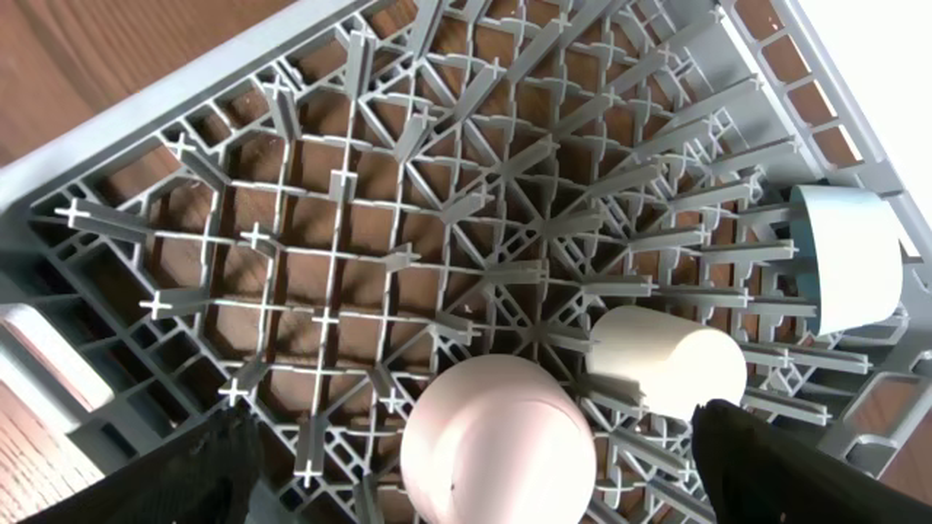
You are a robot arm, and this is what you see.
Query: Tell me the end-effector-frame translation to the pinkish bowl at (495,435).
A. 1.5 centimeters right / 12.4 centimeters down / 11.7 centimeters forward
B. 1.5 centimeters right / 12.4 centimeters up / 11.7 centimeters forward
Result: A.
